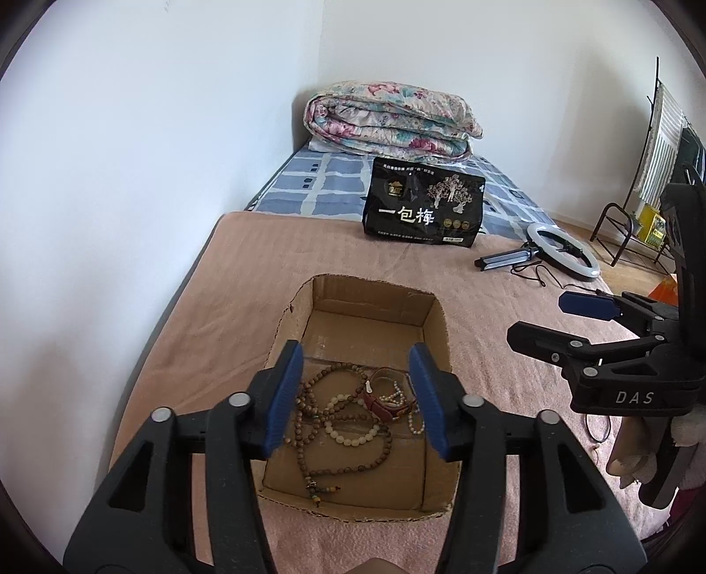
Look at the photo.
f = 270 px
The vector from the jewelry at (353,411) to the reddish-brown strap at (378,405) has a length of 3 centimeters.
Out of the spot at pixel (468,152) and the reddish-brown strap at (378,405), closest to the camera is the reddish-brown strap at (378,405).
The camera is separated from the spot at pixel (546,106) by 114 centimeters.
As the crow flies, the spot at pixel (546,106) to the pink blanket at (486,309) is 170 centimeters.
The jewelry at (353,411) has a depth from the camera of 26 centimeters.
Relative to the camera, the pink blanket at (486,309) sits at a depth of 40 centimeters.
